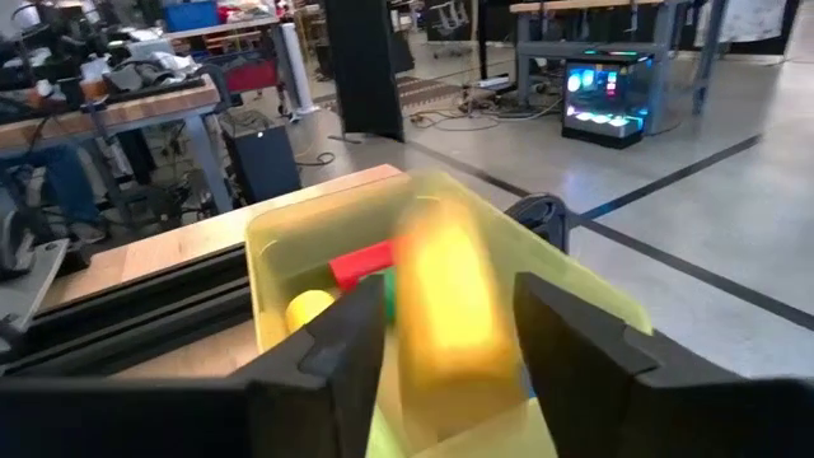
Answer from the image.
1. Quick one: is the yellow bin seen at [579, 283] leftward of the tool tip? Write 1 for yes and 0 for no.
0
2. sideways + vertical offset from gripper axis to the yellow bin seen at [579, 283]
59 mm right, 23 mm down
